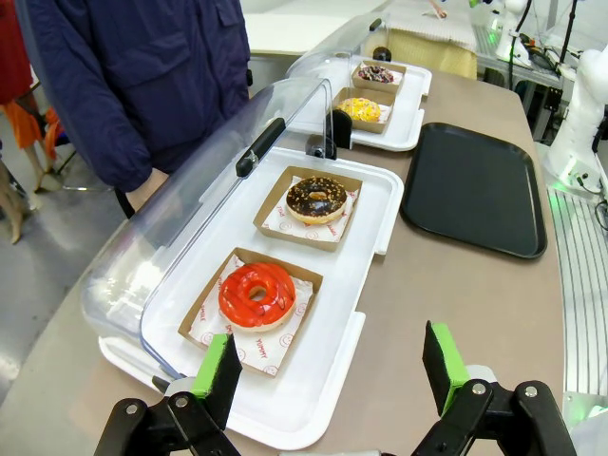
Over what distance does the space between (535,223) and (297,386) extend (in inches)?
19.39

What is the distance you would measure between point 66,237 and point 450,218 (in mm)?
1995

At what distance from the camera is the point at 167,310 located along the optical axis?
437mm

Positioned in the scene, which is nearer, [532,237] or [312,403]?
[312,403]

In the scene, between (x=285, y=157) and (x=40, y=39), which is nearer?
(x=40, y=39)

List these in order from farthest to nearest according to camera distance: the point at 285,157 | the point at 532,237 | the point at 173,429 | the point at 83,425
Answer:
the point at 285,157 > the point at 532,237 > the point at 83,425 > the point at 173,429

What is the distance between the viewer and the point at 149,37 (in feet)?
1.565

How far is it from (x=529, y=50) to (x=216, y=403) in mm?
2017

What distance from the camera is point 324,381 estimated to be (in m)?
0.371

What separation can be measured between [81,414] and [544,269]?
712mm

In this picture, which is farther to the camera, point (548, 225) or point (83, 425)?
point (548, 225)

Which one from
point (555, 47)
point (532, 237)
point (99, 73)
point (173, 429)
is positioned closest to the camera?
point (173, 429)

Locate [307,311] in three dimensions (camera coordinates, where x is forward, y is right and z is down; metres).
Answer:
(0.421, 0.004, 0.097)

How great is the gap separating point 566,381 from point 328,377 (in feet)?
1.489

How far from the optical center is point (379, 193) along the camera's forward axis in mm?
571

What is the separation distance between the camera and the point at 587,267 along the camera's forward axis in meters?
0.595

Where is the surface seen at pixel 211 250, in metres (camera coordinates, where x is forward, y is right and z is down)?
(0.506, -0.139, 0.026)

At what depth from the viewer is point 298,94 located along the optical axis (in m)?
0.463

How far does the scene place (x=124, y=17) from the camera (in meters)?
0.427

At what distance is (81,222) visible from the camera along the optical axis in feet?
5.750

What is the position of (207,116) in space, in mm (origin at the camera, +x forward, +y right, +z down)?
(658, -197, -238)

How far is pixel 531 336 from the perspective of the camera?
0.389 meters

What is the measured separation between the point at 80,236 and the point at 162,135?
58.74 inches
